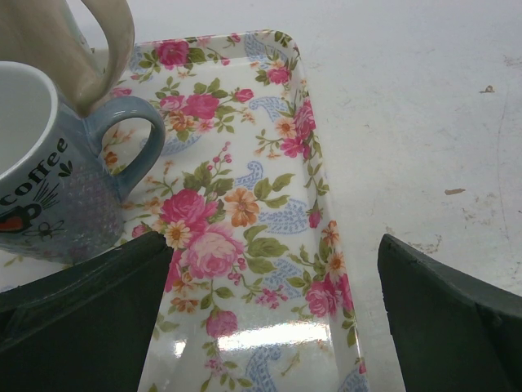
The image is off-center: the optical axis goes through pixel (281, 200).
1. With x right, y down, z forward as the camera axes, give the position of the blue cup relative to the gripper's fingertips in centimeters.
(-8.7, -1.8, -2.1)
